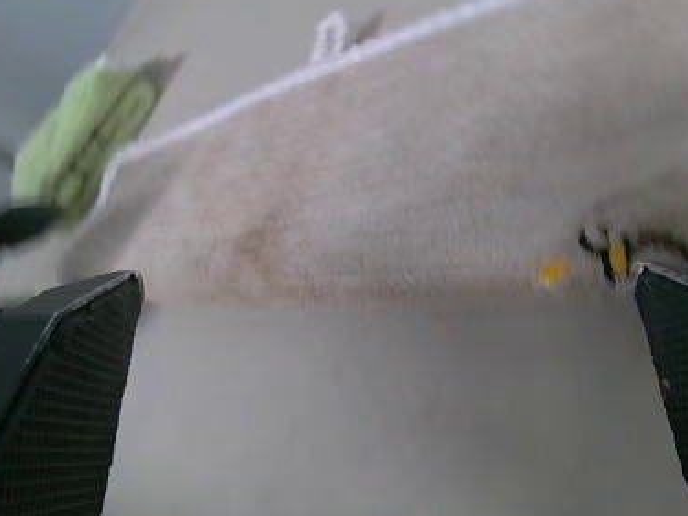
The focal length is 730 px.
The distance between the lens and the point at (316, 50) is 33.4 centimeters.
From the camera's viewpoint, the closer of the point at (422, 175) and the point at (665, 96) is the point at (665, 96).
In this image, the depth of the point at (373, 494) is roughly 19.6 centimeters.
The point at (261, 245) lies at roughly 29.0 centimeters from the camera.
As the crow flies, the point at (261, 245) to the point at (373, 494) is 12.4 centimeters.
